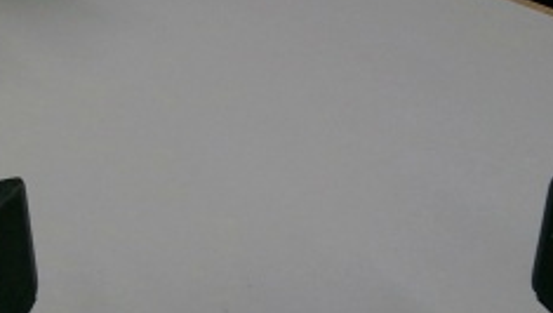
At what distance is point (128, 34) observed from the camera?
317mm

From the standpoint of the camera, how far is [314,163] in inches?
9.30

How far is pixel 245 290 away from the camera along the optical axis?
17.7cm

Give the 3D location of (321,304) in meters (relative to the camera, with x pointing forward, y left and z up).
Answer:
(0.176, -0.015, -0.050)

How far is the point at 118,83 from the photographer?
271mm

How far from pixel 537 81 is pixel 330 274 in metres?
0.21

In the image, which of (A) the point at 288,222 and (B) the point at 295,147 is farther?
(B) the point at 295,147

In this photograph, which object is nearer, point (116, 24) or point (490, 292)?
point (490, 292)

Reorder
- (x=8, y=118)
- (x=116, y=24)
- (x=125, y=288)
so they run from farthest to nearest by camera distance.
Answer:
(x=116, y=24) > (x=8, y=118) > (x=125, y=288)

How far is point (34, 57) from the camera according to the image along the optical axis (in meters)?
0.28

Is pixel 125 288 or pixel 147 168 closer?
pixel 125 288

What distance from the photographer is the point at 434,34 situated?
362 mm

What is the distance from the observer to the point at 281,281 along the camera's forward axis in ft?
0.59

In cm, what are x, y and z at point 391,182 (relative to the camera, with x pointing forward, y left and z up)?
(23.1, -5.0, -1.1)

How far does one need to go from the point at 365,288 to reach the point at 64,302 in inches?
4.06

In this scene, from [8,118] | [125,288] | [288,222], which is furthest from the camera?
[8,118]

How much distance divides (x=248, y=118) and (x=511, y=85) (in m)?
0.16

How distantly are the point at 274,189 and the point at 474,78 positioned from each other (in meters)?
0.17

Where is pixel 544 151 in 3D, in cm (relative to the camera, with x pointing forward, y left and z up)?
(26.2, -13.2, 0.2)

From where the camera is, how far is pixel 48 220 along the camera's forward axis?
0.19 m

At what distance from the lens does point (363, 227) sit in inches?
8.15

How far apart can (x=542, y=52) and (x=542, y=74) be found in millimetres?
33
